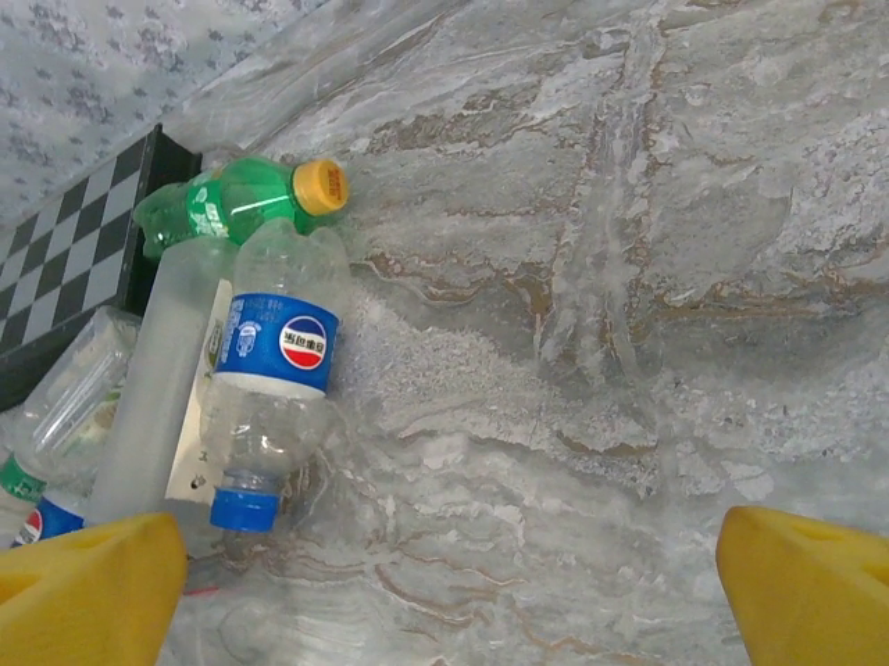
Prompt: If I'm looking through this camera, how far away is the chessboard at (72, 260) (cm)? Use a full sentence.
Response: Along the camera's viewing axis, the chessboard at (72, 260) is 43.7 cm out.

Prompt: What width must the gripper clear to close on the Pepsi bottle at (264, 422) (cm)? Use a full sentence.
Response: The estimated width of the Pepsi bottle at (264, 422) is 5.4 cm.

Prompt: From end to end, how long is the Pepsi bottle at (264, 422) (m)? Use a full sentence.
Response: The real-world length of the Pepsi bottle at (264, 422) comes to approximately 0.149 m.

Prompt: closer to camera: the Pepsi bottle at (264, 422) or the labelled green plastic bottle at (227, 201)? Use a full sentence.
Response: Comparing how far the Pepsi bottle at (264, 422) and the labelled green plastic bottle at (227, 201) are from the camera, the nearer is the Pepsi bottle.

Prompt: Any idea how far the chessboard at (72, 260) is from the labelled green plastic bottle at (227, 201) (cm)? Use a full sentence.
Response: The vector from the chessboard at (72, 260) to the labelled green plastic bottle at (227, 201) has a length of 21.0 cm.

